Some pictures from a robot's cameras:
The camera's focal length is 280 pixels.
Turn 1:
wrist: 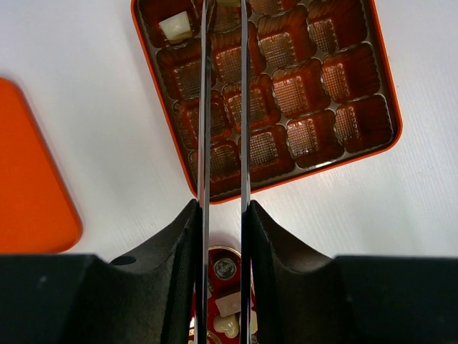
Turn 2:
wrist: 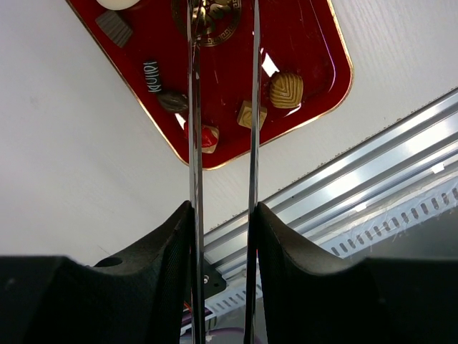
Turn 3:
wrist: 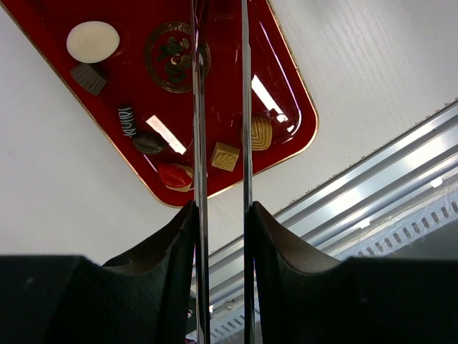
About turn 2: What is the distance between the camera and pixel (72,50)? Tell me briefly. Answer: 9.3 in, roughly.
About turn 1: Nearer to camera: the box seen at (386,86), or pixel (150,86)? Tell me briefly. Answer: the box seen at (386,86)
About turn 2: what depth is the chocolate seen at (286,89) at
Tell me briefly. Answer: Maybe 9.2 in.
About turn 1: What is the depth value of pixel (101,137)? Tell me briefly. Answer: Its depth is about 11.1 in.
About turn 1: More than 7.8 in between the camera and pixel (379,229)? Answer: Yes
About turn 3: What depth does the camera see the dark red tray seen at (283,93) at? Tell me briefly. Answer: Roughly 9.7 in from the viewpoint.
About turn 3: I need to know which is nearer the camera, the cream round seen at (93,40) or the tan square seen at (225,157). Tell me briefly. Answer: That's the cream round.
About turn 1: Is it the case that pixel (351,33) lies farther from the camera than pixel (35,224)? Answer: No
